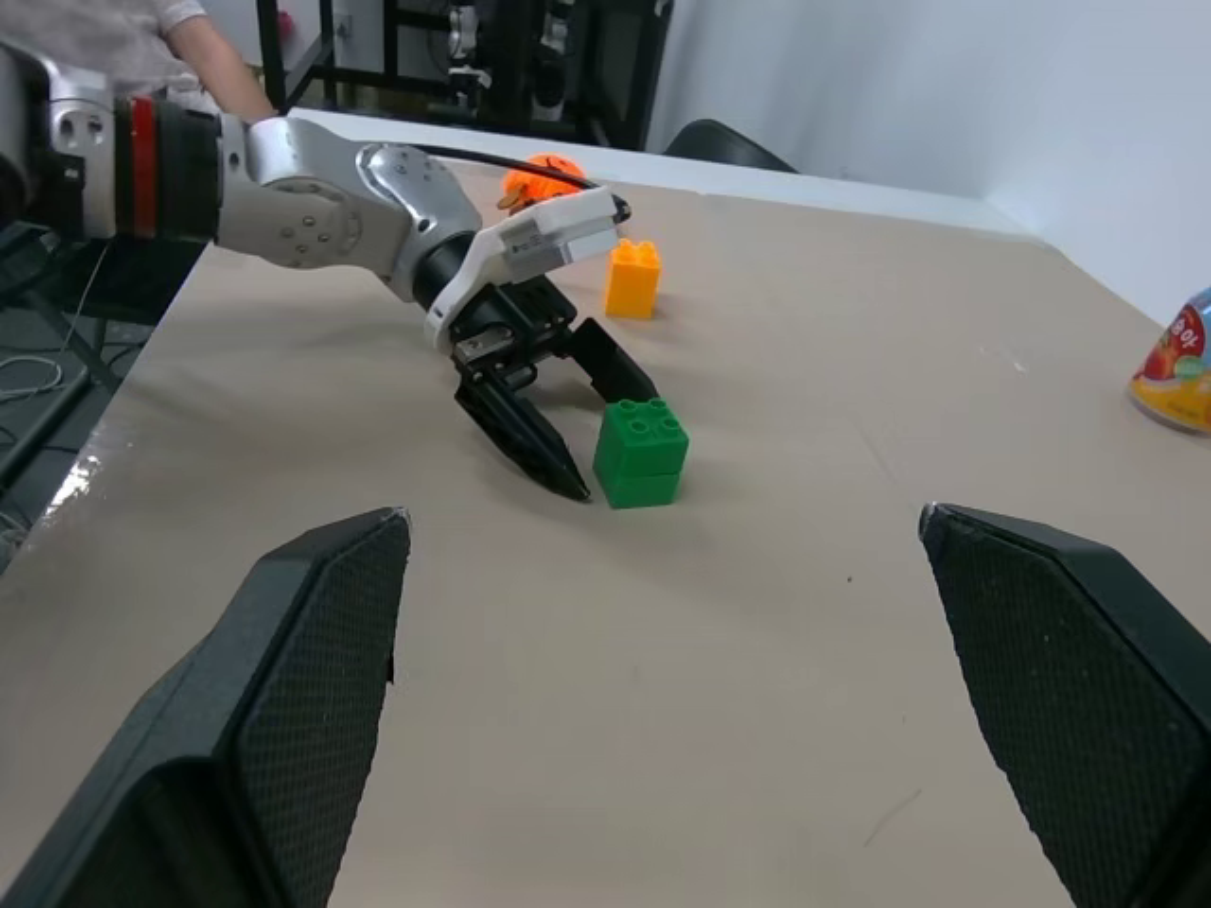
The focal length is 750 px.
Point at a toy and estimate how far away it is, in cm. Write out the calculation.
Location: (632, 284)
Opposite edges: (627, 317), (639, 244)
Apparent span = sqrt((639 - 627)**2 + (317 - 244)**2) = 74 px
Physical span ~ 4.7 cm
Depth = focal length * physical span / apparent span = 750 * 4.7 / 74 = 47.6 cm
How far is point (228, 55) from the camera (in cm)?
105.4
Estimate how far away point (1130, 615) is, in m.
0.067
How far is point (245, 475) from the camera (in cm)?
31.6
